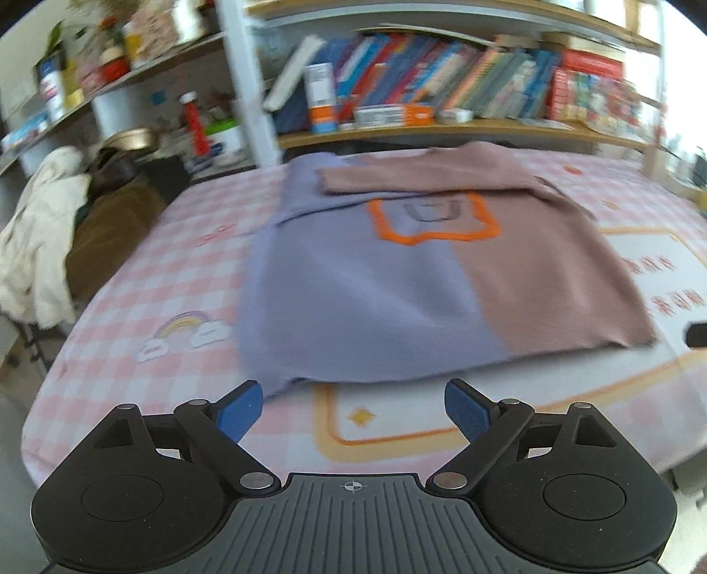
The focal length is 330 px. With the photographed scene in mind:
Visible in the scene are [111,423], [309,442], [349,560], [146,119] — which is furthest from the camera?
[146,119]

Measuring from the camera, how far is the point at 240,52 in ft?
1.397

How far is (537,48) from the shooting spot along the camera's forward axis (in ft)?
1.586

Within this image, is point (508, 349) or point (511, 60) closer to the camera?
point (508, 349)

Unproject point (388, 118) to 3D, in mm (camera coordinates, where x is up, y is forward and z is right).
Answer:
(351, 550, 64)

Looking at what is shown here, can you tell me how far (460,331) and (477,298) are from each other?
4.2cm

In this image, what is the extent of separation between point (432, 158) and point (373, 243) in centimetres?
24.6

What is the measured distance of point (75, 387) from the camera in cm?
23.5

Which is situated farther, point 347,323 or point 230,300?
point 230,300

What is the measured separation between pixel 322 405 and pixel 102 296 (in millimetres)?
350

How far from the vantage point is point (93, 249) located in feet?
1.194

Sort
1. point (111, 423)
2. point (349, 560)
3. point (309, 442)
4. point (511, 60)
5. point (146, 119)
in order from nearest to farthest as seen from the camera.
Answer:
point (349, 560) → point (111, 423) → point (309, 442) → point (511, 60) → point (146, 119)

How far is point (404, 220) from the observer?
1.139 ft

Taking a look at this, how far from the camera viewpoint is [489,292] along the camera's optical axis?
252 mm

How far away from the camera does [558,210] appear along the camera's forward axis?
1.111 feet

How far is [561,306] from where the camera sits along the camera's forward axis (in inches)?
8.90

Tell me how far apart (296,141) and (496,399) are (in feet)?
1.878

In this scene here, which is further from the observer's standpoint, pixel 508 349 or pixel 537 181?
pixel 537 181

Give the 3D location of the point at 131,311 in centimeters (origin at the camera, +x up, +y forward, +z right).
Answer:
(-0.6, 31.1, -25.0)

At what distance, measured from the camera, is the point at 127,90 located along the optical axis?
57.7 cm

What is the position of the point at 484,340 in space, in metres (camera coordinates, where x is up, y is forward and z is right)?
(-0.024, 0.213, 0.089)

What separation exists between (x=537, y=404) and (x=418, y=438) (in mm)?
81

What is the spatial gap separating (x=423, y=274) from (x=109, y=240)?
17.05 inches
